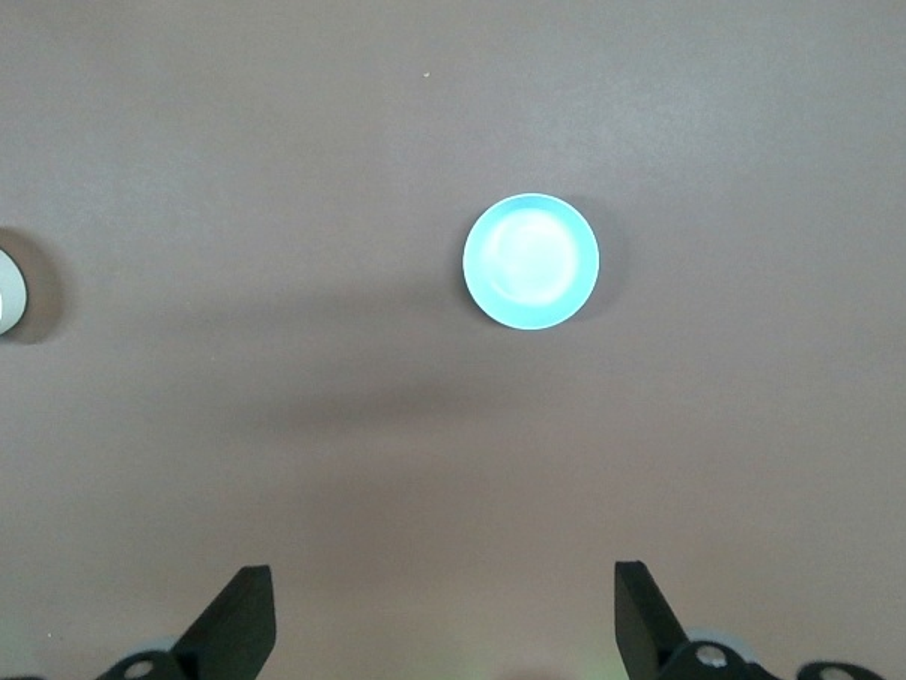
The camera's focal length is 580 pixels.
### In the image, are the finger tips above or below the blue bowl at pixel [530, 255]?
below

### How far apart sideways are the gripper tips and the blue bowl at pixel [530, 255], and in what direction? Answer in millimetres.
60 mm to the right

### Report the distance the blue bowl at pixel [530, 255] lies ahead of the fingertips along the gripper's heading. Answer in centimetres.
about 40.1 cm

